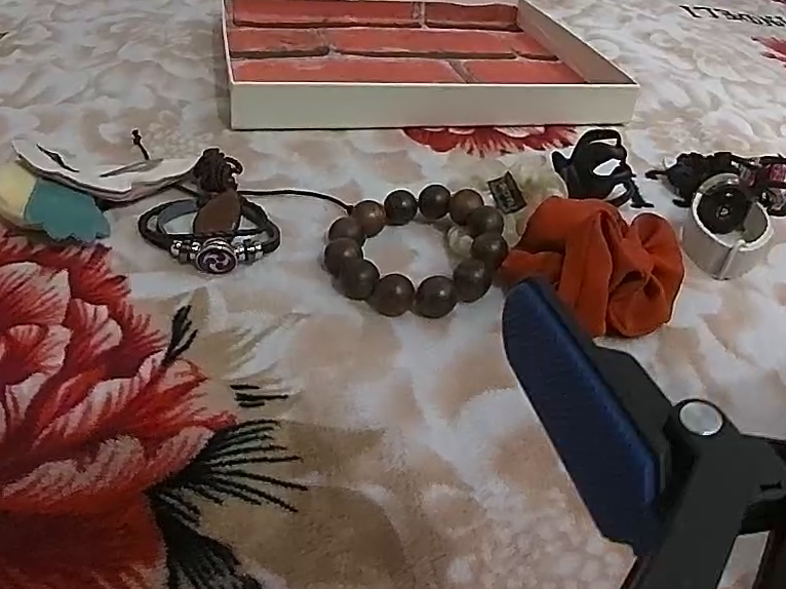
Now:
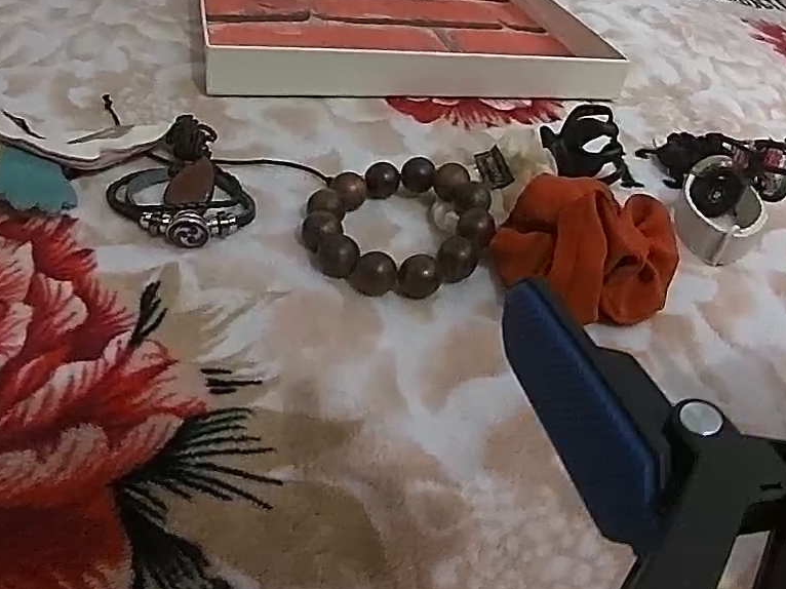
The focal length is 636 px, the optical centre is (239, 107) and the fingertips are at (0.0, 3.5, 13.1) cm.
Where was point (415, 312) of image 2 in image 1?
[431, 331]
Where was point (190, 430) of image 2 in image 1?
[220, 441]
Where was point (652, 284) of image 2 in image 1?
[657, 298]
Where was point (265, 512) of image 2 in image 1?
[291, 515]
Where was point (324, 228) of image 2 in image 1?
[345, 253]
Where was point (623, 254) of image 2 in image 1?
[628, 271]
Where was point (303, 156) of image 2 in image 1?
[324, 186]
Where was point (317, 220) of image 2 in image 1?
[339, 246]
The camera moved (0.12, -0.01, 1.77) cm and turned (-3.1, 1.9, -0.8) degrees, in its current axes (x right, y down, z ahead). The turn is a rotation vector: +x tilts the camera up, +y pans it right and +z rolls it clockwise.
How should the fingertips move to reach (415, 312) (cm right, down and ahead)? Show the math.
In image 1: (431, 331)
Lens distortion: too large to triangulate
Estimated depth ≈ 25.1 cm
Right of the camera ≈ 7.4 cm
Down from the camera ≈ 8.7 cm
From the fingertips = (right, down, depth) - fingertips = (7.4, 8.7, 25.1) - (0.0, 3.5, 13.1) = (7.4, 5.2, 12.0) cm
Is that point where the fingertips would close? no
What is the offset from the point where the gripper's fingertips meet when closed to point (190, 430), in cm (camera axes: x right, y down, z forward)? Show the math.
In image 1: (220, 441)
Lens distortion: too large to triangulate
Estimated depth ≈ 19.5 cm
Right of the camera ≈ -1.7 cm
Down from the camera ≈ 11.0 cm
From the fingertips = (right, down, depth) - fingertips = (-1.7, 11.0, 19.5) - (0.0, 3.5, 13.1) = (-1.7, 7.5, 6.4) cm
Is that point where the fingertips would close? no
